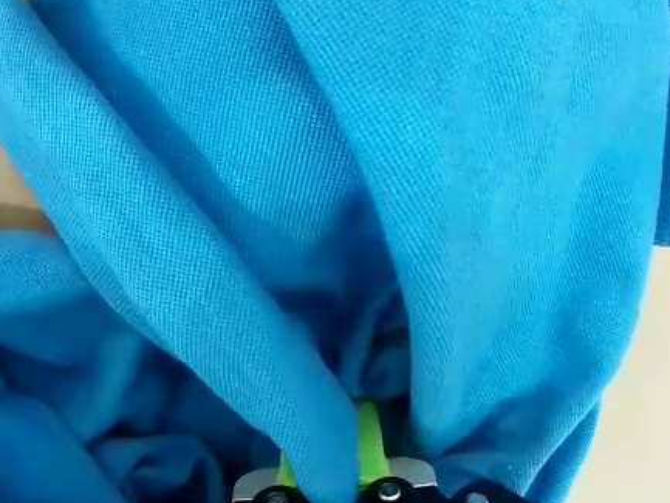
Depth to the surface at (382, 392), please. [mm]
131 mm from the camera.
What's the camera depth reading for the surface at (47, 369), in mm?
It's roughly 136 mm from the lens.
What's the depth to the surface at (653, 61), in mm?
Looks like 98 mm.
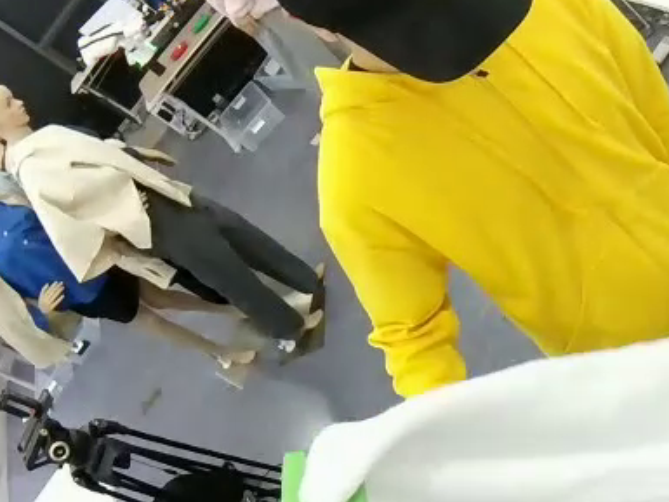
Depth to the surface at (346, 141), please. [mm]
676 mm from the camera.
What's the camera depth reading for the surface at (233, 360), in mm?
It's roughly 2717 mm from the lens.
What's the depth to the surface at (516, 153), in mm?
Looks like 655 mm.
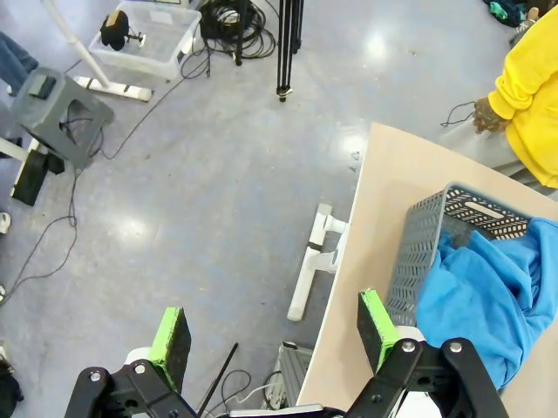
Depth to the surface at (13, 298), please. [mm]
1226 mm from the camera.
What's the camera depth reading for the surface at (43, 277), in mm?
It's roughly 1260 mm from the lens.
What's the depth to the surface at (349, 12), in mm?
Looks like 1562 mm.
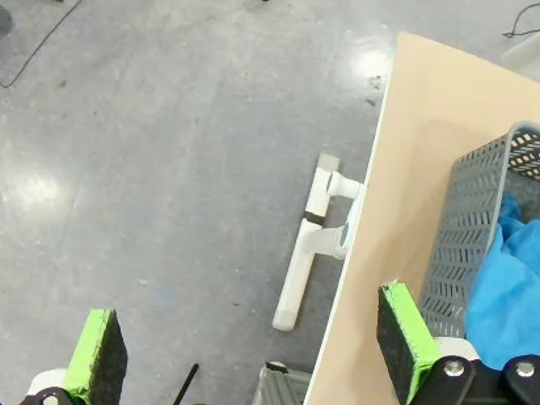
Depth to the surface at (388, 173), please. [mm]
496 mm from the camera.
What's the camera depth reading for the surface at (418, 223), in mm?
It's roughly 496 mm from the lens.
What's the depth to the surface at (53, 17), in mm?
Looks like 1349 mm.
